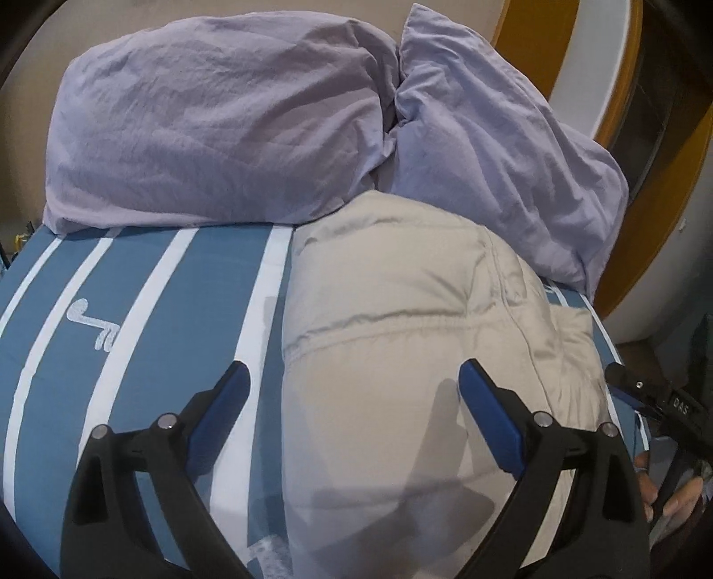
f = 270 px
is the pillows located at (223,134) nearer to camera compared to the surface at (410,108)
yes
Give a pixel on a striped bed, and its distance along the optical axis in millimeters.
(178,285), 257 mm
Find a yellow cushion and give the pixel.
I can't answer that: there isn't a yellow cushion in the photo.
